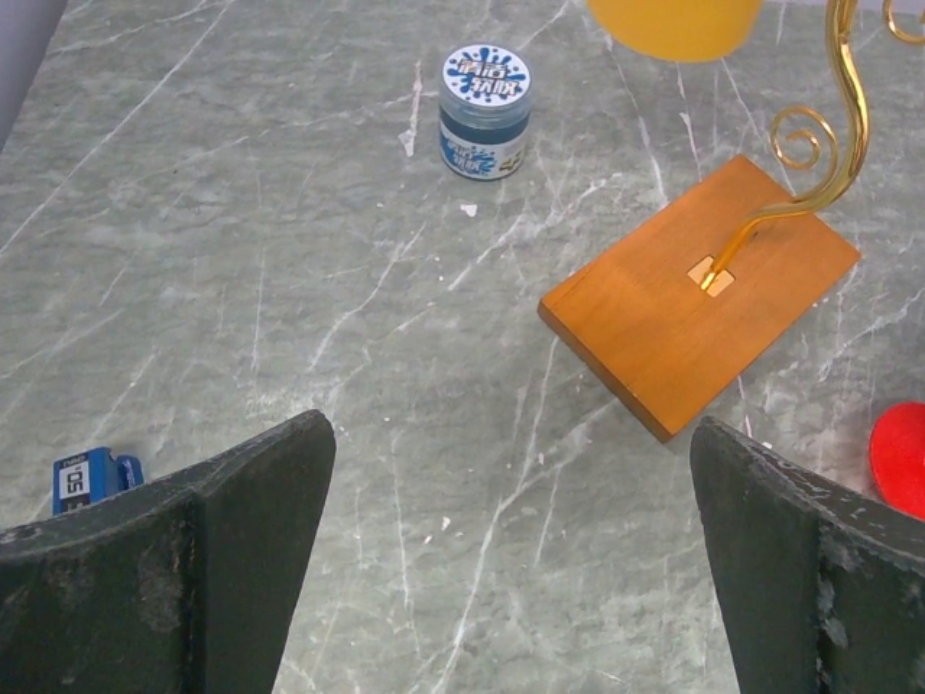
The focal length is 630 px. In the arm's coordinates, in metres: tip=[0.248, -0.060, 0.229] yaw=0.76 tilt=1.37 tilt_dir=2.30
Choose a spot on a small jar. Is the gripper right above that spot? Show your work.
Small jar: pixel (483, 110)
Where the gripper would land: (471, 565)
Error right in the picture ≈ -0.011 m
Error up in the picture ≈ 0.271 m
Picture right, in the arm's axes = (cos(yaw), sin(yaw)) = (cos(0.76), sin(0.76)) = (0.725, 0.689)
Picture up, in the arm's axes = (-sin(yaw), cos(yaw)) = (-0.689, 0.725)
Move = error right × picture right + error up × picture up = -0.011 × (0.725, 0.689) + 0.271 × (-0.689, 0.725) = (-0.195, 0.189) m
Goal = tip + move = (0.248, -0.060) + (-0.195, 0.189) = (0.053, 0.129) m
Length of the move = √((-0.195)² + 0.189²) = 0.272 m
Lined up (within 0.02 m)? 0.272 ≥ 0.02, so no
